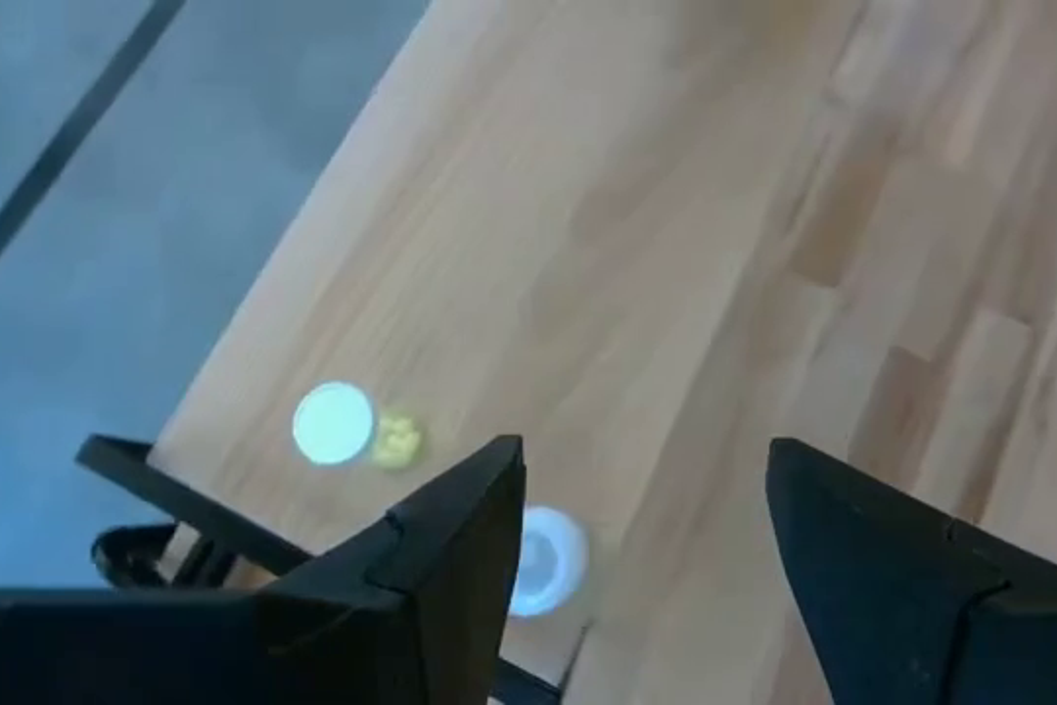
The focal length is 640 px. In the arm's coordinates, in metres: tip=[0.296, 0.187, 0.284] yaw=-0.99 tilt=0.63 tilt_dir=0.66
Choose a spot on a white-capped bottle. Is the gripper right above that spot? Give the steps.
White-capped bottle: at (333, 423)
Where the gripper would land: (649, 520)
Error right in the image ≈ -0.102 m
Error up in the image ≈ 0.024 m
Image right, in the arm's axes = (cos(yaw), sin(yaw)) = (cos(-0.99), sin(-0.99)) = (0.549, -0.836)
Image up, in the arm's axes = (-sin(yaw), cos(yaw)) = (0.836, 0.549)
Move = error right * image right + error up * image up = -0.102 * (0.549, -0.836) + 0.024 * (0.836, 0.549) = (-0.036, 0.098) m
Target = tip + move = (0.296, 0.187) + (-0.036, 0.098) = (0.260, 0.285) m
Distance to move = sqrt((-0.036)^2 + 0.098^2) = 0.104 m
Lined up (within 0.02 m)? 0.104 >= 0.02, so no
